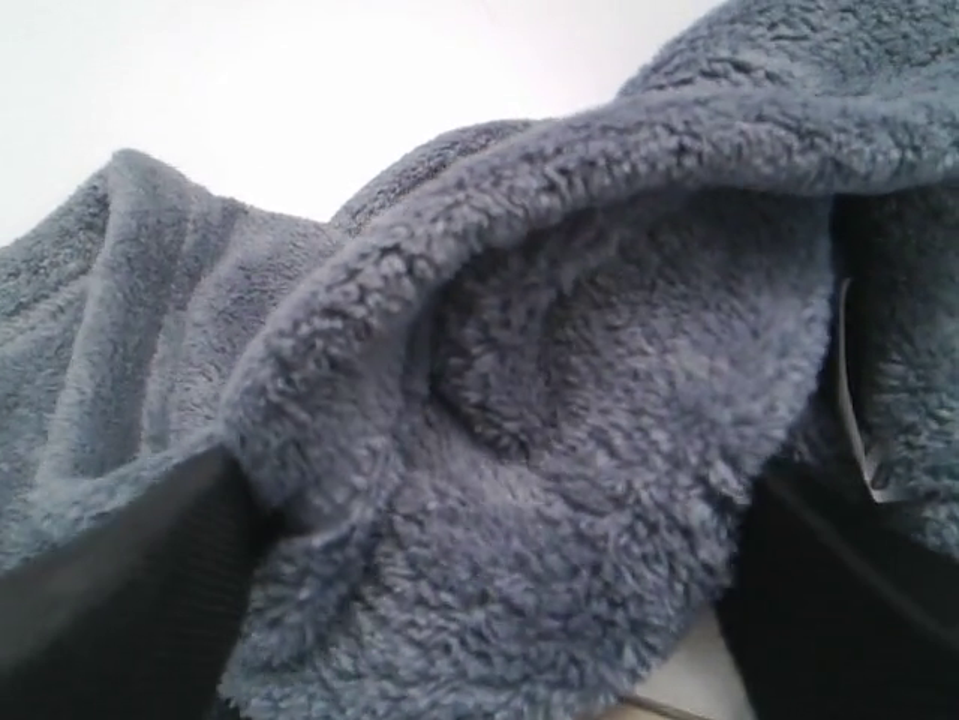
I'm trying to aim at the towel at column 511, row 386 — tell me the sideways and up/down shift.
Right by 3 mm; up by 30 mm.

